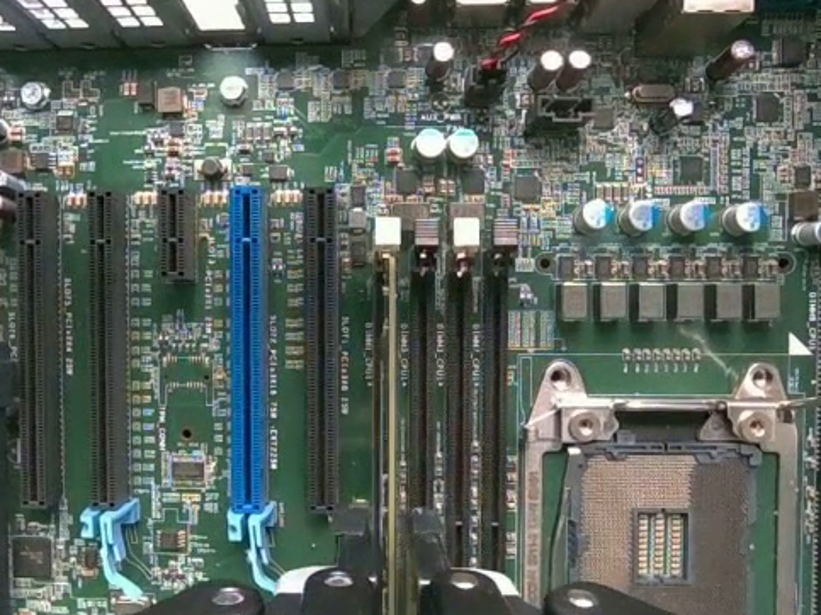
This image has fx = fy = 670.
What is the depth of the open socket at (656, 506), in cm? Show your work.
True size ≈ 7.7 cm
Edge pixels: (524, 503), (797, 510)
Size in pixels = √((797 - 524)² + (510 - 503)²) = 273 px
Distance = focal length · true size / size in pixels = 670 · 7.7 / 273 = 18.9 cm
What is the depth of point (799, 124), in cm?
18.7
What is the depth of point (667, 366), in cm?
18.9
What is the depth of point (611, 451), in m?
0.187
